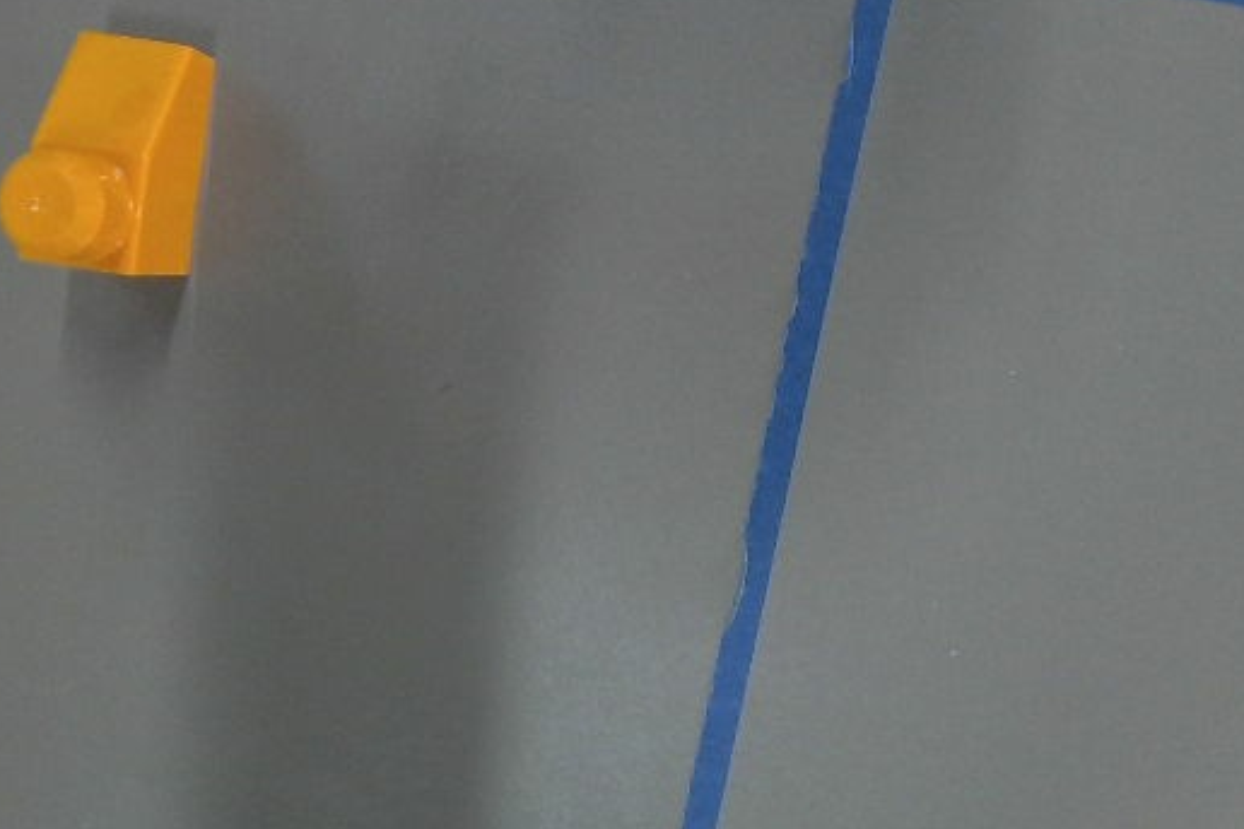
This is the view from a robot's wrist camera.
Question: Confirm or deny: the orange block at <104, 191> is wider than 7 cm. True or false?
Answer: false

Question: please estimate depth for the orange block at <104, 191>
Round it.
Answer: 27 cm from the camera.

